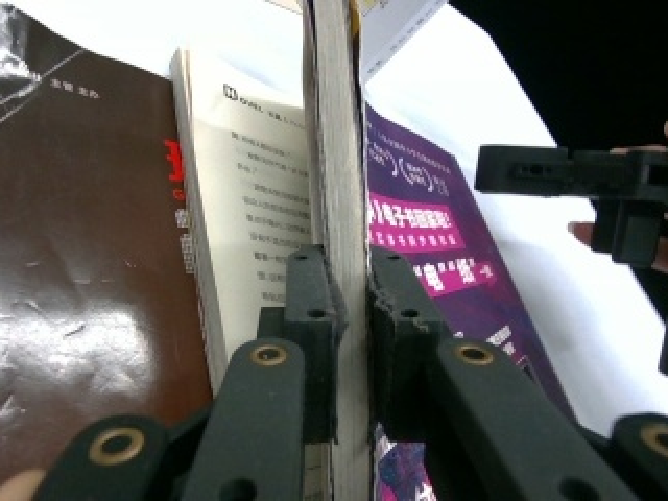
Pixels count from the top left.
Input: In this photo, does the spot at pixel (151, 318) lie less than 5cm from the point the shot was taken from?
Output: No
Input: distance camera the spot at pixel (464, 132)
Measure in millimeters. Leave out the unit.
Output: 366
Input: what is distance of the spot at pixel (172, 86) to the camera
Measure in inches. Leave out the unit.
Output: 6.4
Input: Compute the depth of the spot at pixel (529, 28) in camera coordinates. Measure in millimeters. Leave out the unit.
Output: 1177
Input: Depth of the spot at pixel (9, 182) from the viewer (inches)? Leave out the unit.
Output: 4.2
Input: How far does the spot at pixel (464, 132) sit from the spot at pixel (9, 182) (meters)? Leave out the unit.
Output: 0.327
